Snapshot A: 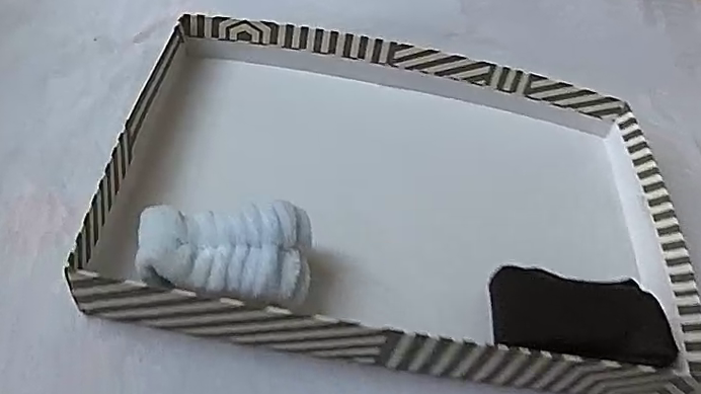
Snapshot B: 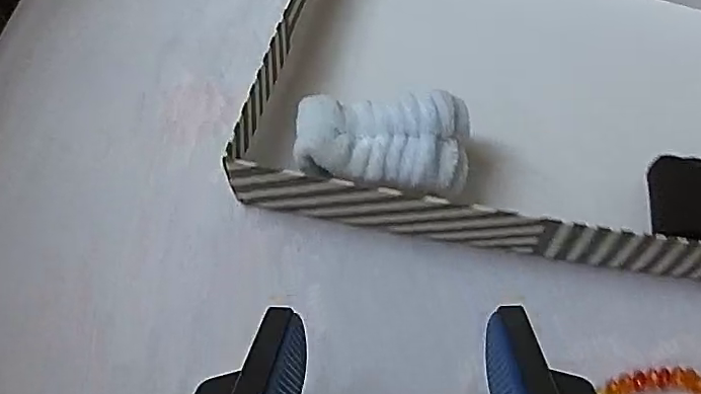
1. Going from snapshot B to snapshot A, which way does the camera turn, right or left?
Right
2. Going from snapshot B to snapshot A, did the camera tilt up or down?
Up
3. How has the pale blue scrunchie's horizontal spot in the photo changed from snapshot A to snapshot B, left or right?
Right
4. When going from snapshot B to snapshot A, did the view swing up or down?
Up
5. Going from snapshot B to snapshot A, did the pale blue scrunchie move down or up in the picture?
Down
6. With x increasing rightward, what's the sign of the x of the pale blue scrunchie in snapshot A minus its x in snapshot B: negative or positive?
Negative
